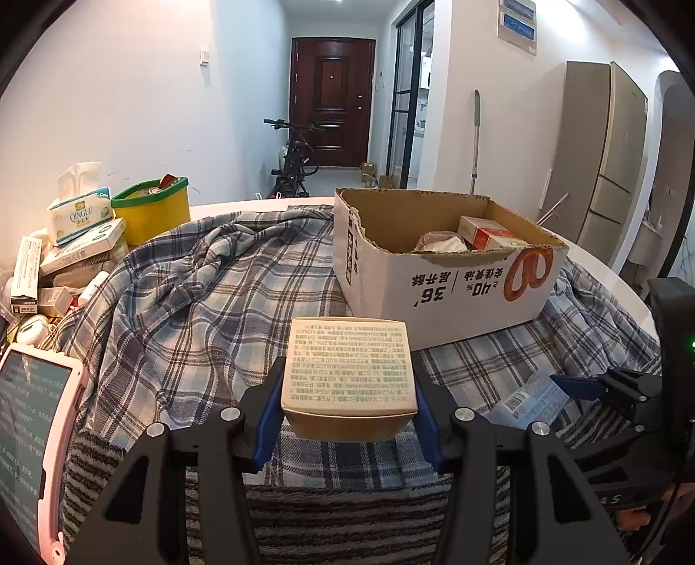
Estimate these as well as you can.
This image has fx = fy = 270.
Tell me the distance from the viewpoint to the surface at (370,330). (in inches)
4.4
how far away is the surface at (549,189) from the camera in this shot
(in inches)
56.6
Nearer to camera: the open carton located at (435,278), or the surface at (465,87)?
open carton located at (435,278)
Is the camera more than 2 inches away from the cream box located at (347,369)?
Yes
What's the distance from my viewpoint to the plaid cloth located at (195,304), in inches?
9.3
